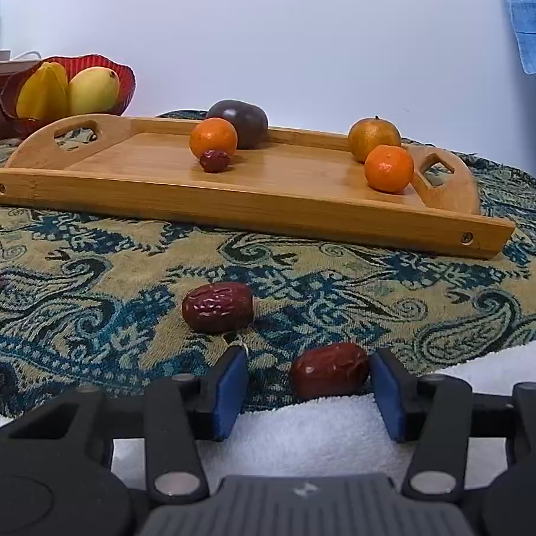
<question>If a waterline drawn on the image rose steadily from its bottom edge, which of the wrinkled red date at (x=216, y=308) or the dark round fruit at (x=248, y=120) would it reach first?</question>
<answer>the wrinkled red date</answer>
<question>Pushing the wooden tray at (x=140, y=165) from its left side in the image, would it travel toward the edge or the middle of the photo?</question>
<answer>the middle</answer>
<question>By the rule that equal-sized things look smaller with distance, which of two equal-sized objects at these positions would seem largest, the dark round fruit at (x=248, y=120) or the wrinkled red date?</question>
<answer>the wrinkled red date</answer>
